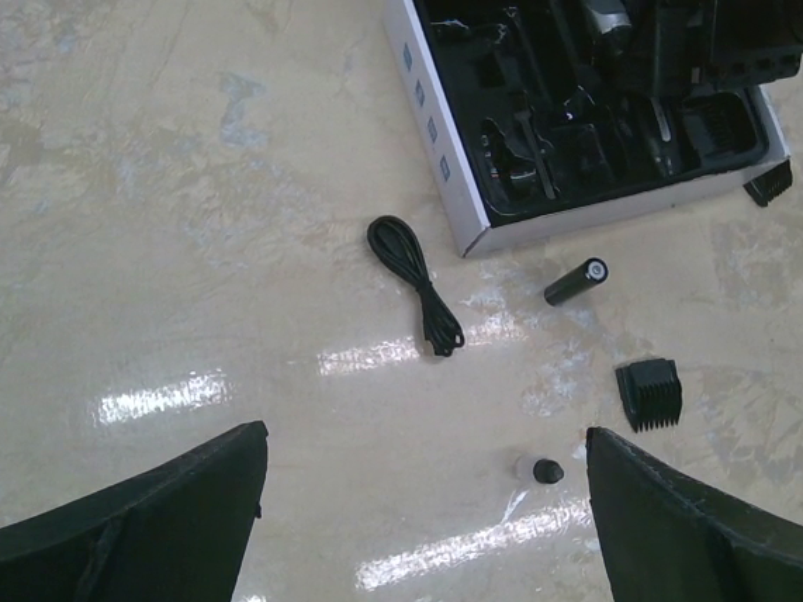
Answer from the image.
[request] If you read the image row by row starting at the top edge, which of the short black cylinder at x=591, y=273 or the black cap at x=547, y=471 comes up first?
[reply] the short black cylinder
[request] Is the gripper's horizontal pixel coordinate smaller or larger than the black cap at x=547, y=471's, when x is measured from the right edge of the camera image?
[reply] larger
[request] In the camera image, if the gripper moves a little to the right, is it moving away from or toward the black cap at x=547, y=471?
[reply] toward
